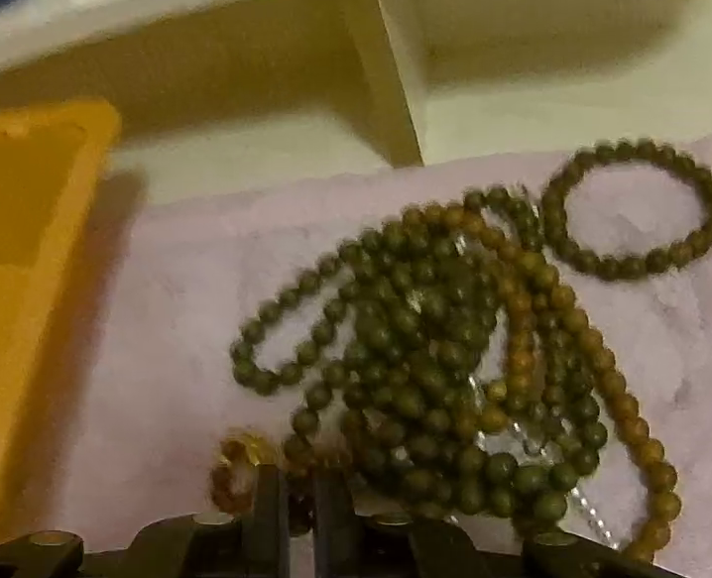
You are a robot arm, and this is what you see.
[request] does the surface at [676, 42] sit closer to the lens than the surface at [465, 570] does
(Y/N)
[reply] N
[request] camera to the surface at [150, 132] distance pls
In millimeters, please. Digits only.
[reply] 361
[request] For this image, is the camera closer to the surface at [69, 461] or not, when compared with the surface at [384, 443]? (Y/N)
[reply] N
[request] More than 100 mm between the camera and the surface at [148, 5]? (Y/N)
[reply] Y
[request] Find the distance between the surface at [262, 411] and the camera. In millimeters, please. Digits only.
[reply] 219
